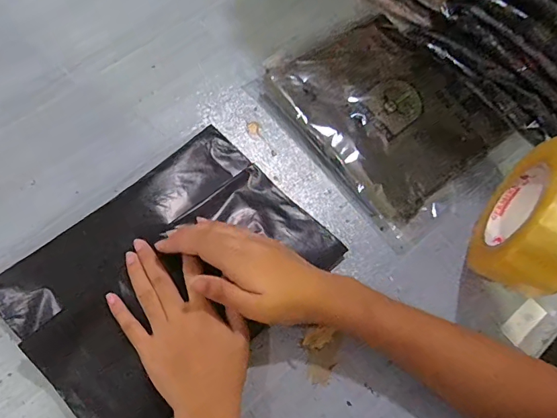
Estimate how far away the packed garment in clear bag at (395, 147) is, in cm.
46.9
